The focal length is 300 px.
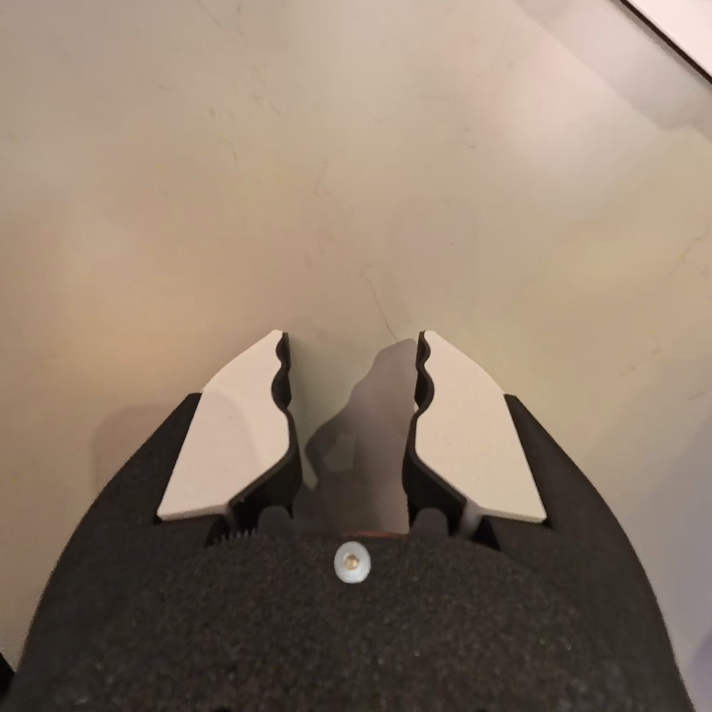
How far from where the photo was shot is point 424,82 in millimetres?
179

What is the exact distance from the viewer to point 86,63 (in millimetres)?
161

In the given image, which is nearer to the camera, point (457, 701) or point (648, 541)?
point (457, 701)

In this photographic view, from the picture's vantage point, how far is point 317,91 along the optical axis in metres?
0.171

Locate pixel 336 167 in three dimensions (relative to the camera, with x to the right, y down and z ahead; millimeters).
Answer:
(-11, -104, 164)

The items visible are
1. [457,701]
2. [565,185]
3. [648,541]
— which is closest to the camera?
[457,701]

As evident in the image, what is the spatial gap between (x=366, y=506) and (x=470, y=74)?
254 mm

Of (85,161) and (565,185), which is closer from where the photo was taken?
(85,161)

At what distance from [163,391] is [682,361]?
26.6 centimetres

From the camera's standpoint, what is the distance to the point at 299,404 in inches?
5.51

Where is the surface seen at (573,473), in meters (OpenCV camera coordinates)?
(0.049, 0.027, 0.068)

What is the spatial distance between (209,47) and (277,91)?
4.7 cm

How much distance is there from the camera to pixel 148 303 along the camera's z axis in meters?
0.142

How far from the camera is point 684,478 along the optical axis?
15.0 cm

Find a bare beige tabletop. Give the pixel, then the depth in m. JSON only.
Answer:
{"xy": [346, 173], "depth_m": 0.164}

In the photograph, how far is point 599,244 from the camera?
0.171m

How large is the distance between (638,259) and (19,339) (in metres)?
0.317

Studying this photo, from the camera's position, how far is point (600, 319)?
0.532 feet
